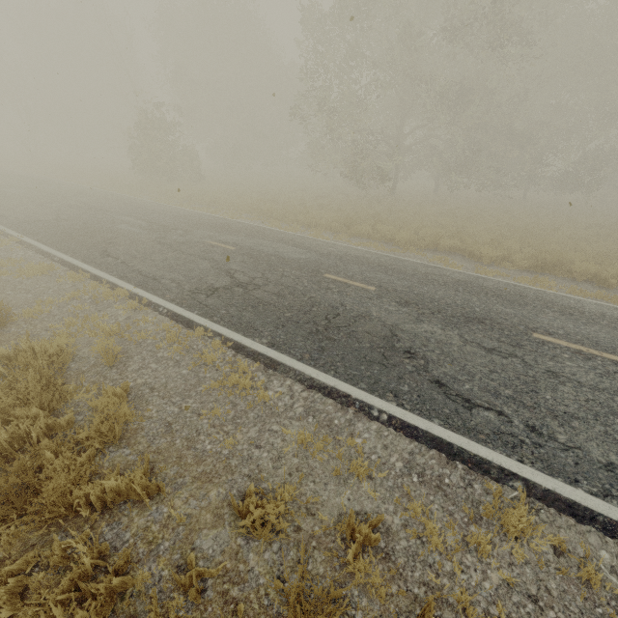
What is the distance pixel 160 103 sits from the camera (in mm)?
22703

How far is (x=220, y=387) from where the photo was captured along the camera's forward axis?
485cm

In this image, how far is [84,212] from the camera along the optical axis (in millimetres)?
13555

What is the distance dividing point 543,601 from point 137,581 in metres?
3.57

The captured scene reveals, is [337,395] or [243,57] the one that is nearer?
[337,395]

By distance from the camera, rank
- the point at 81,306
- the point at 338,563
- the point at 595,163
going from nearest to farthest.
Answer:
1. the point at 338,563
2. the point at 81,306
3. the point at 595,163

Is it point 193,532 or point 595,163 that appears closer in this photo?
point 193,532

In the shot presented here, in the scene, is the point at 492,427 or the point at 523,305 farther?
the point at 523,305

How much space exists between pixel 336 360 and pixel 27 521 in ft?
13.7

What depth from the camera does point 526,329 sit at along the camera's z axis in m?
6.52

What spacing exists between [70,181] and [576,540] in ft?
103

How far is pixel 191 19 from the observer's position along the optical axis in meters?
27.7

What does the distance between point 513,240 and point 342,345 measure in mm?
11485

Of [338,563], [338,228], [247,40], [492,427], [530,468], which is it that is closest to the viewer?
[338,563]

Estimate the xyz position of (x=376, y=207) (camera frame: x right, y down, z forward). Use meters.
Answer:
(4.29, -6.51, 19.75)

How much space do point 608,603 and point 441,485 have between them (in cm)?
151

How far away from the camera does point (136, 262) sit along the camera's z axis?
8828mm

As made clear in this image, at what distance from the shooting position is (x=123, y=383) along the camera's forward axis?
4477 millimetres

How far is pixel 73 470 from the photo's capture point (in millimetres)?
3451

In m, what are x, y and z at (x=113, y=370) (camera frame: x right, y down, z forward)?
(-3.20, 1.00, 5.06)

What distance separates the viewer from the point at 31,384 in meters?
3.89

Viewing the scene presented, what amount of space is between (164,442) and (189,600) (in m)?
1.73

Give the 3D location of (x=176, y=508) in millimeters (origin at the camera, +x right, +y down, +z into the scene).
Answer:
(-1388, 2085, 3230)
